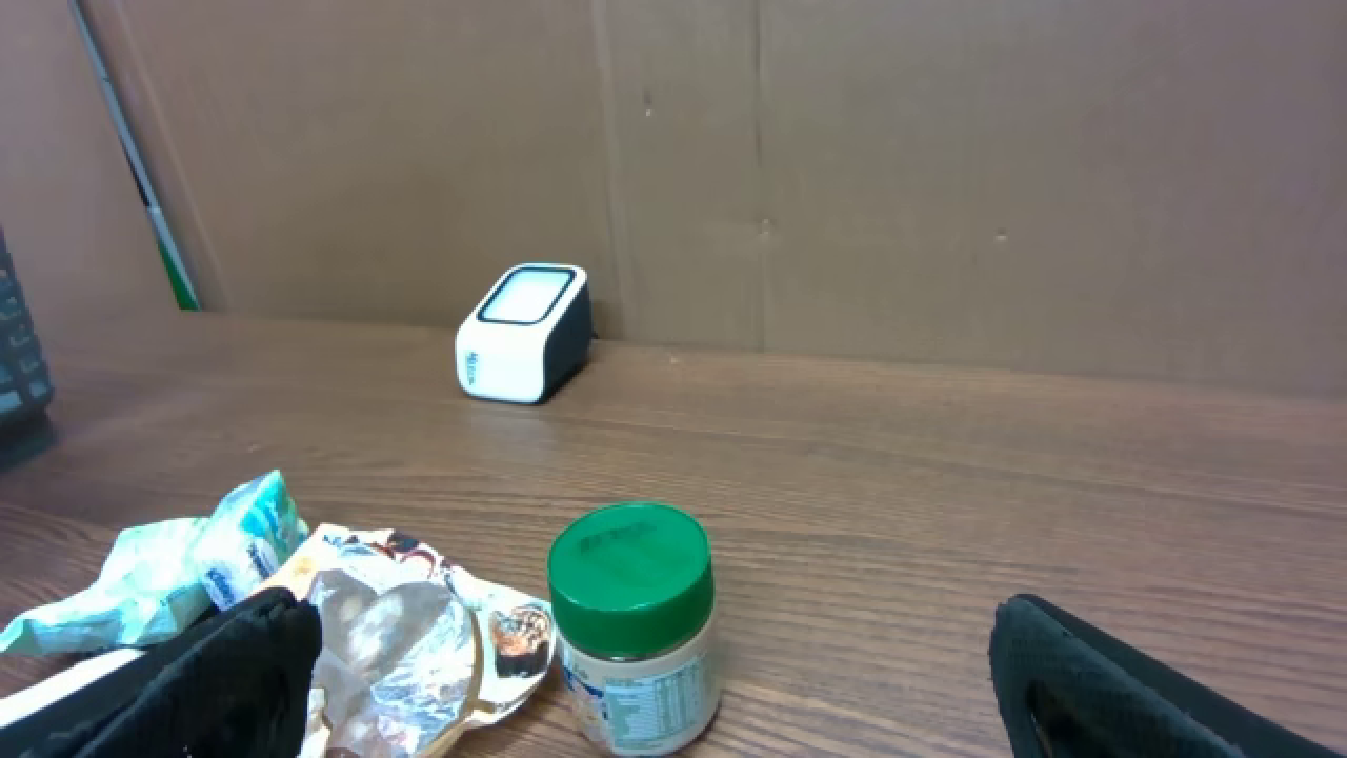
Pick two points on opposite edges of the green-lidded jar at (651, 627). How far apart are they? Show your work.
True size ≈ 5.8 cm
Edge pixels: (561, 637), (711, 621)
Apparent size = √((711 - 561)² + (637 - 621)²) = 151 px
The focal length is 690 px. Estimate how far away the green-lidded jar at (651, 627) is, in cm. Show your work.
Depth = focal length · true size / apparent size = 690 · 5.8 / 151 = 26.5 cm
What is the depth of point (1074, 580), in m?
0.352
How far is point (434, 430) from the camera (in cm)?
55.4
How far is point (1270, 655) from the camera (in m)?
0.302
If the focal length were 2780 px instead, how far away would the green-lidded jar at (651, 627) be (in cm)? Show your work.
Depth = focal length · true size / apparent size = 2780 · 5.8 / 151 = 106.8 cm
